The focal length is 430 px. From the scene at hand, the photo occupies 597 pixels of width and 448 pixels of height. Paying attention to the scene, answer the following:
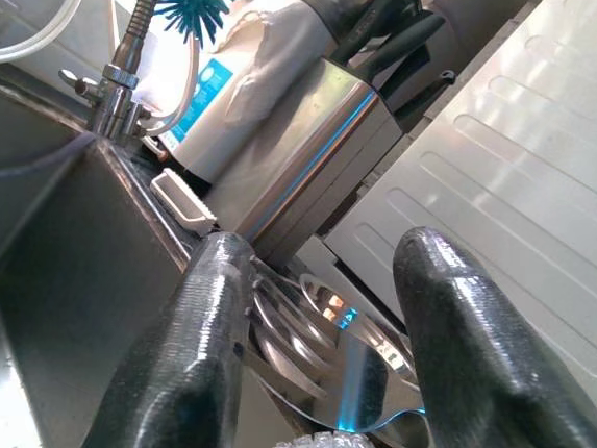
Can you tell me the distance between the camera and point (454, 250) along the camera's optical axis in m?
0.083

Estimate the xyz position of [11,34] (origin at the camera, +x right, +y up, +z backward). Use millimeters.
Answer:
(-281, 185, -404)

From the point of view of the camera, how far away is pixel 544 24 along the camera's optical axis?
2.235 ft

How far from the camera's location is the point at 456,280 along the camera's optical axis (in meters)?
0.073

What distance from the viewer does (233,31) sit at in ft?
1.605

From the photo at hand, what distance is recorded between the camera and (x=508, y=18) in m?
0.716

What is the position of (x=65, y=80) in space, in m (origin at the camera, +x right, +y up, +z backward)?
(-0.175, 0.107, -0.308)

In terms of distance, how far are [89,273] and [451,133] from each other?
22.84 inches

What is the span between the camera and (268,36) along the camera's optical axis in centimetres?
46.1

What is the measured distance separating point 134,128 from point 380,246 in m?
0.452

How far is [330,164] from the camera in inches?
18.15

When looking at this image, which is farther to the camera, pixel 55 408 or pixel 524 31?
pixel 524 31

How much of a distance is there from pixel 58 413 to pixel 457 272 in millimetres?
420

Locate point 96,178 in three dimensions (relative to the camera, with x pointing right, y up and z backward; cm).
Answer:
(-21.5, 4.8, -43.7)

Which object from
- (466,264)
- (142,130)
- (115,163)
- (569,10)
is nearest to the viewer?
(466,264)

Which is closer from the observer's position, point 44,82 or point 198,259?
point 198,259

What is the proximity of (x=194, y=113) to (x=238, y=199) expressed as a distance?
0.123 metres

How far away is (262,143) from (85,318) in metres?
0.257

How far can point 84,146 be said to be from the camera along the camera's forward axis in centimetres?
46.0

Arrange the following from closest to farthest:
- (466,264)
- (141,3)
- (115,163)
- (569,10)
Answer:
(466,264) → (141,3) → (115,163) → (569,10)

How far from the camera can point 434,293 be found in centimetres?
7.6

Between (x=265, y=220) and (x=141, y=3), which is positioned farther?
(x=265, y=220)

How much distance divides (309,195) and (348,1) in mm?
224
